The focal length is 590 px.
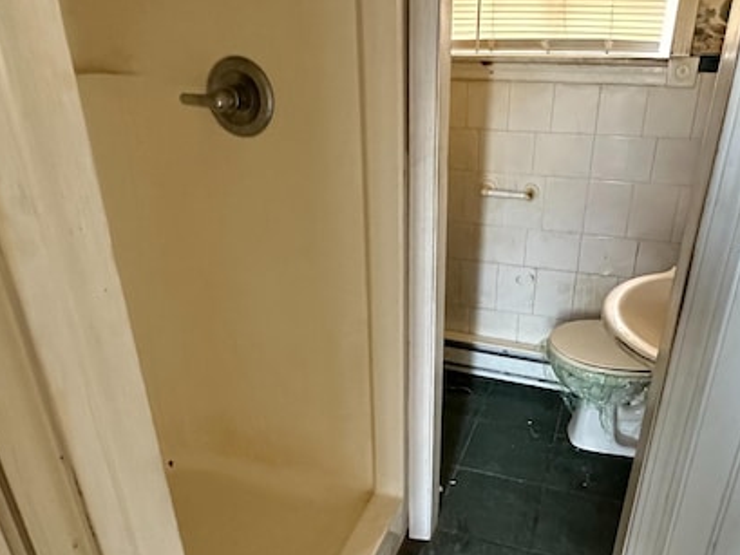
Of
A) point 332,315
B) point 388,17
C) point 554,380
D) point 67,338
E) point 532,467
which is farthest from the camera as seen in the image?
point 554,380

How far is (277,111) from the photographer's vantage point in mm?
1253

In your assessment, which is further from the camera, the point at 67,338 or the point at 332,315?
the point at 332,315

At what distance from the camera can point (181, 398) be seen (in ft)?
4.95

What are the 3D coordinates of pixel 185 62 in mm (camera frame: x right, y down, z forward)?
(-373, -435, 1284)

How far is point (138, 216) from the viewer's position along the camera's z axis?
1.39 meters

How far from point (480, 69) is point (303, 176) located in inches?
38.4

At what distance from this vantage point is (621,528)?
0.99m

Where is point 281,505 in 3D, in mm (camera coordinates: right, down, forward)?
(-219, 570, 1445)

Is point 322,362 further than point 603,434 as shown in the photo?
No

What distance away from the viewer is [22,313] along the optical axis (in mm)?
367

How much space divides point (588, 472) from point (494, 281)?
0.77 metres

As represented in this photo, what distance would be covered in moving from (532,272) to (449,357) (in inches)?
19.4

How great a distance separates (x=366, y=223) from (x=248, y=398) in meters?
0.53

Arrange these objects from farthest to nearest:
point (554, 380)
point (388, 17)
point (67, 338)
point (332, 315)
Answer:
point (554, 380), point (332, 315), point (388, 17), point (67, 338)

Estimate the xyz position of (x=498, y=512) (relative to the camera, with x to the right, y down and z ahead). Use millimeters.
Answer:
(380, 695, 1666)

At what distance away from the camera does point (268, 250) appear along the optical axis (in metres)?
1.34

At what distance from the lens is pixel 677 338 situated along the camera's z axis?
77cm

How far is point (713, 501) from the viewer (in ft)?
2.67

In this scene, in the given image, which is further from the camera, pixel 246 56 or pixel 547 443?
pixel 547 443

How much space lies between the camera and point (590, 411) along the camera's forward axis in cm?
186

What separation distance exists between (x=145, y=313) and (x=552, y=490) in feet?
4.15

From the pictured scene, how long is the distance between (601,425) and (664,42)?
118 centimetres
